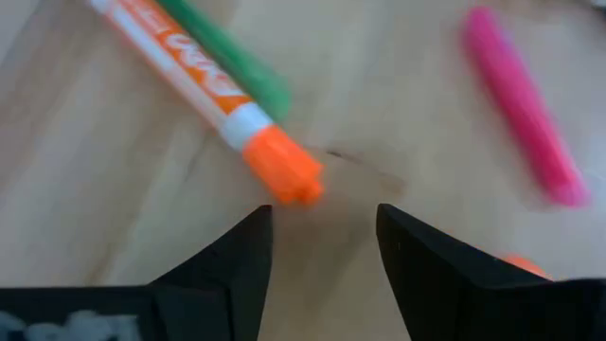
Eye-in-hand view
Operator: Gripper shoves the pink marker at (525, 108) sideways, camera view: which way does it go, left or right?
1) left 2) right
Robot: 2
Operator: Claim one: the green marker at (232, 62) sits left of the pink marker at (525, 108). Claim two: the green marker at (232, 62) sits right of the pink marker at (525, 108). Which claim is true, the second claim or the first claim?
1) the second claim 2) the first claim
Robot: 2
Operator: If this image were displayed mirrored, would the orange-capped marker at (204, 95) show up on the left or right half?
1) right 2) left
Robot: 1
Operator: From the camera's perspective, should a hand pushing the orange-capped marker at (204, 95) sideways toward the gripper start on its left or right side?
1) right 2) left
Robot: 2
